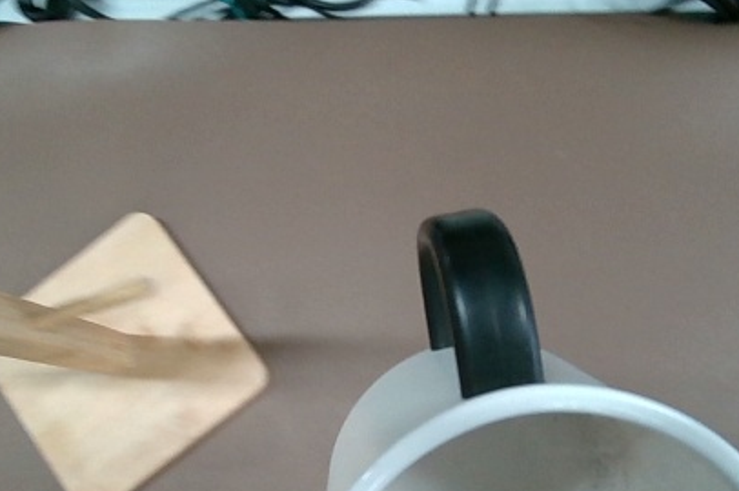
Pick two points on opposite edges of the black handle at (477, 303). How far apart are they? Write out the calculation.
True size ≈ 3.5 cm
Opposite edges: (459, 213), (494, 388)
Size in pixels = √((494 − 459)² + (388 − 213)²) = 178 px
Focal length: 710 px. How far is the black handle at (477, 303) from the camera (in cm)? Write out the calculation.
Depth = focal length × true size ÷ size in pixels = 710 × 3.5 ÷ 178 = 14.0 cm
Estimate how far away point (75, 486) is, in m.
0.486
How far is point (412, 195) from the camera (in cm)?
50.6
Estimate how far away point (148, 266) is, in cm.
50.8
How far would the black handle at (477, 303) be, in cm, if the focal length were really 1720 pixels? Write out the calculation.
Depth = focal length × true size ÷ size in pixels = 1720 × 3.5 ÷ 178 = 33.8 cm
